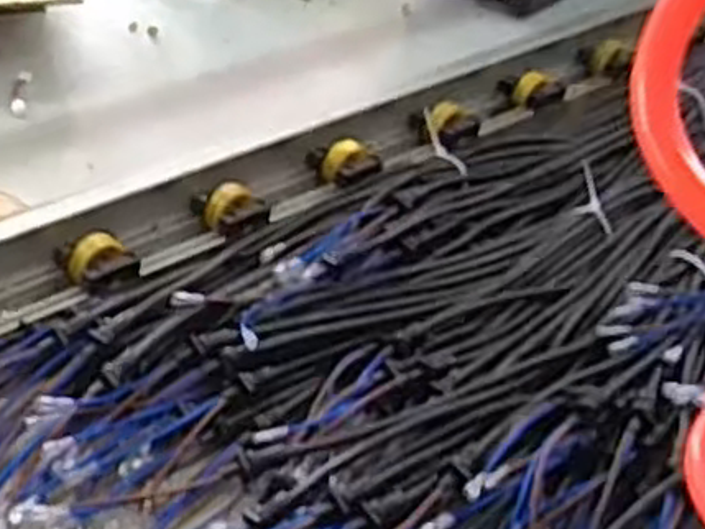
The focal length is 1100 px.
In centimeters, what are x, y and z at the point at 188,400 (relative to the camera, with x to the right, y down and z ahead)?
(-12.2, 10.1, 81.2)

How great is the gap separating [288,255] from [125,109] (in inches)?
8.90

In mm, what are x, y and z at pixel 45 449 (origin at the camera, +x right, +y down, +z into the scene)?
(-214, 131, 751)

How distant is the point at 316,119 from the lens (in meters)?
1.067

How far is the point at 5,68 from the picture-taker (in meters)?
1.058

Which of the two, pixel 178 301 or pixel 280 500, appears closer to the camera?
pixel 280 500

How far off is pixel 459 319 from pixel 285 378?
0.191 m

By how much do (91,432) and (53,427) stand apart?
0.138 ft

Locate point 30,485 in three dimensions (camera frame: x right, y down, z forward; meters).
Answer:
(-0.221, 0.154, 0.739)

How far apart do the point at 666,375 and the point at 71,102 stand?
572 millimetres

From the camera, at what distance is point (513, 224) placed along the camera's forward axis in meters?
1.088

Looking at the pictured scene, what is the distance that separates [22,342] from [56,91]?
1.095 feet

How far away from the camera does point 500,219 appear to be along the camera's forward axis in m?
1.086

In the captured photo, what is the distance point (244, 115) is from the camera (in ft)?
3.458

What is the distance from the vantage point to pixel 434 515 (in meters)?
0.759

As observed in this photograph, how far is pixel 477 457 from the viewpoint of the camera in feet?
2.603

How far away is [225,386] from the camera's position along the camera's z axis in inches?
32.33

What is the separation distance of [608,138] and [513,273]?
30.1cm

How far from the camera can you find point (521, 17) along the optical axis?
1.372m
